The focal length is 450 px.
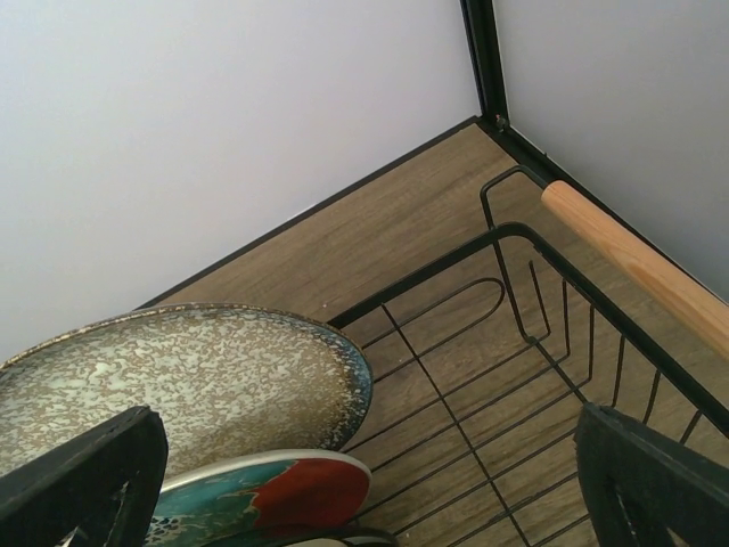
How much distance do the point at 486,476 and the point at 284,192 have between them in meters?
0.473

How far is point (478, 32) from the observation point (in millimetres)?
575

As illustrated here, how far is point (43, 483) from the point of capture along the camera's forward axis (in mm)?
62

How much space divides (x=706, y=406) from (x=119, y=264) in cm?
69.4

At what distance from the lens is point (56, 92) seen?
0.485 meters

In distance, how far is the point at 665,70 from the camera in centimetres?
35.5

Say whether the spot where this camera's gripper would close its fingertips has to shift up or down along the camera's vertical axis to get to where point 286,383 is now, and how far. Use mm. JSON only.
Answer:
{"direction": "down", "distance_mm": 47}

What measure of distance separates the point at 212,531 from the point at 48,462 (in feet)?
1.044

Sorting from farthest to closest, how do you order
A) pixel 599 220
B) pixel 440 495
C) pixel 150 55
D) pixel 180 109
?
pixel 180 109, pixel 150 55, pixel 440 495, pixel 599 220

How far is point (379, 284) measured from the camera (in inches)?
20.96

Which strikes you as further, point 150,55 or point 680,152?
point 150,55

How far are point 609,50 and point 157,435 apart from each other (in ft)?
1.554

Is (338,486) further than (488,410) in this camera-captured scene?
No

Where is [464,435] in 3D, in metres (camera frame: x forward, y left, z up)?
(0.387, -0.089, -0.142)

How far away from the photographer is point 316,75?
567mm

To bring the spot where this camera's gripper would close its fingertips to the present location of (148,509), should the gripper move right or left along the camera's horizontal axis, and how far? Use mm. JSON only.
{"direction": "left", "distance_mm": 45}

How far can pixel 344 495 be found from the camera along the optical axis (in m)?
0.346

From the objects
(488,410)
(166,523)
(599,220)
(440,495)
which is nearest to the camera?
(599,220)

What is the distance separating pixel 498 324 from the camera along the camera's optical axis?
1.465 feet

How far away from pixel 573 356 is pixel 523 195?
21.0 cm

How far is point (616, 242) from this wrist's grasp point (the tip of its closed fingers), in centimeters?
20.1

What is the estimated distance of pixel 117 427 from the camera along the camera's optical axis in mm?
81

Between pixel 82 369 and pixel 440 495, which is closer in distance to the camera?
pixel 82 369

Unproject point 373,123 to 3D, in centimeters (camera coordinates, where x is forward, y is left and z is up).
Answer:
(64.1, -1.6, 21.6)

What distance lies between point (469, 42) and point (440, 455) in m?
0.523

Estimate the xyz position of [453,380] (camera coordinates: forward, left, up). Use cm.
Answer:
(43.1, -8.9, -10.3)

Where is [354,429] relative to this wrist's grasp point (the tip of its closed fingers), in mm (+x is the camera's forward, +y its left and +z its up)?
(287, 8, -99)
